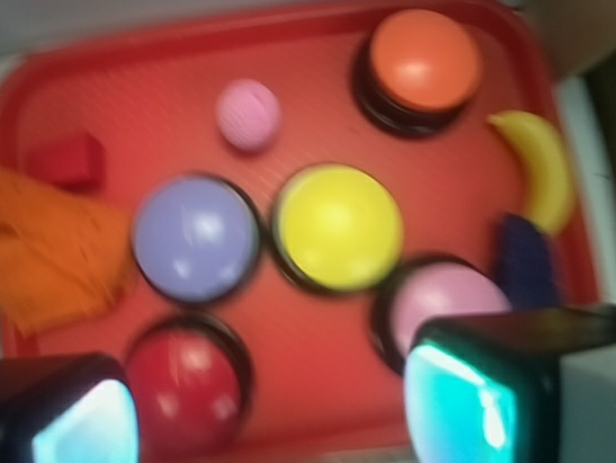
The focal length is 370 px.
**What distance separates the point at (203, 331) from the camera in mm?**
215

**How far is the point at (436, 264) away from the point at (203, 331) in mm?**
148

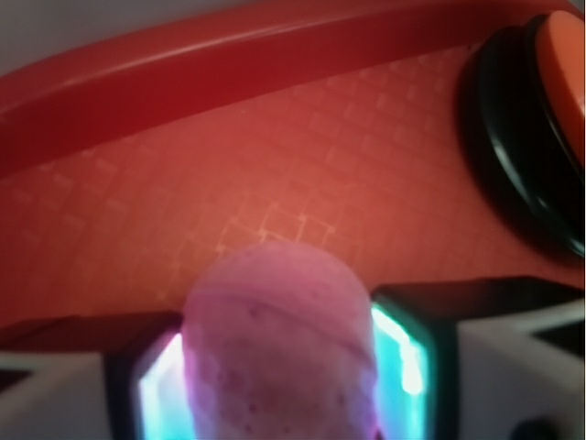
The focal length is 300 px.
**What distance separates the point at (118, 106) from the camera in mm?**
75

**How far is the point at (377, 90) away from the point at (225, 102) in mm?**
48

